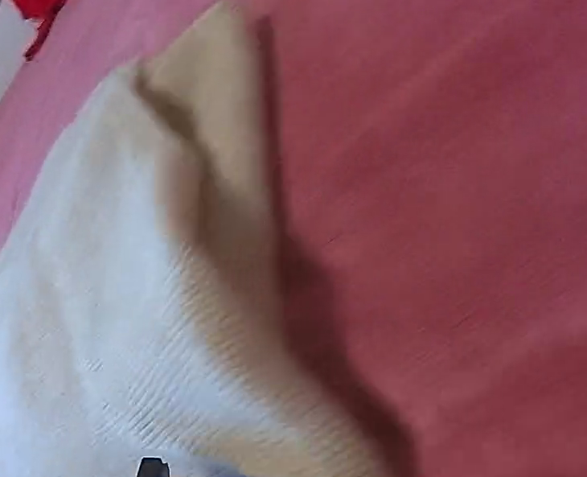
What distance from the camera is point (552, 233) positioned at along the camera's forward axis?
9.2cm

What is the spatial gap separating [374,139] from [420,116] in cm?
1.5

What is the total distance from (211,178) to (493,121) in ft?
0.311

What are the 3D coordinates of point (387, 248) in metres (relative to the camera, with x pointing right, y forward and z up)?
(0.023, 0.119, -0.002)

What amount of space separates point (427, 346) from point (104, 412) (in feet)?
0.362

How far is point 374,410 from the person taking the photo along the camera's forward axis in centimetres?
10.2

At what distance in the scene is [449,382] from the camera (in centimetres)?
9.4

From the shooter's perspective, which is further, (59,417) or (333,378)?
(59,417)

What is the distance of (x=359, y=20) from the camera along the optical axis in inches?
6.54

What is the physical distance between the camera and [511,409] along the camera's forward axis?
0.082m

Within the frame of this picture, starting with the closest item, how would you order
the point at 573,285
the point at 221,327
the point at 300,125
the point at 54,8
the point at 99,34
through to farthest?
the point at 573,285
the point at 221,327
the point at 300,125
the point at 99,34
the point at 54,8

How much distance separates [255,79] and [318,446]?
0.474 ft

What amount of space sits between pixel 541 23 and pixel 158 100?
0.542ft

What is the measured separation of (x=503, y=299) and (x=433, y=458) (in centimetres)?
3.4

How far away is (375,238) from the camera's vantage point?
12.3 cm

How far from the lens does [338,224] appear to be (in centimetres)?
13.4

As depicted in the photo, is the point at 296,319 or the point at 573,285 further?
the point at 296,319

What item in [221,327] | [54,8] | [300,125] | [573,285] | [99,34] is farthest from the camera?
[54,8]

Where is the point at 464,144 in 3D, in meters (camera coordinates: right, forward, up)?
(0.042, 0.116, 0.024)

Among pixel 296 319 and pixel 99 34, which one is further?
pixel 99 34

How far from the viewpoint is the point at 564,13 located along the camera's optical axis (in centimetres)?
10.7

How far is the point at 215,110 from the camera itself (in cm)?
18.7

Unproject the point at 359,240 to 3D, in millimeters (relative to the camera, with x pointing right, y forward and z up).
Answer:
(17, 127, 0)
